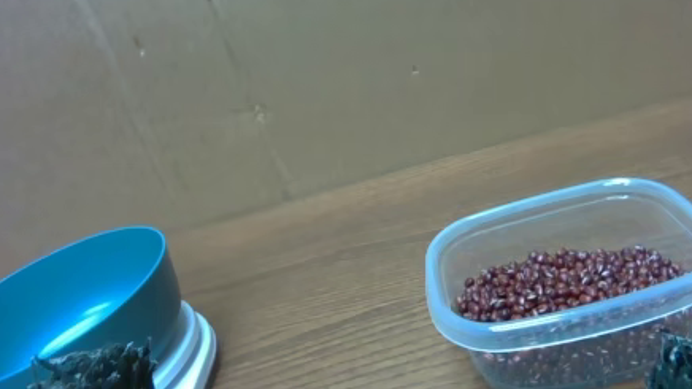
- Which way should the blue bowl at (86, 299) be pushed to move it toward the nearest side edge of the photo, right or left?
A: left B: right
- A: left
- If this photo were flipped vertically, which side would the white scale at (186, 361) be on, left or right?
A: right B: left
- B: left
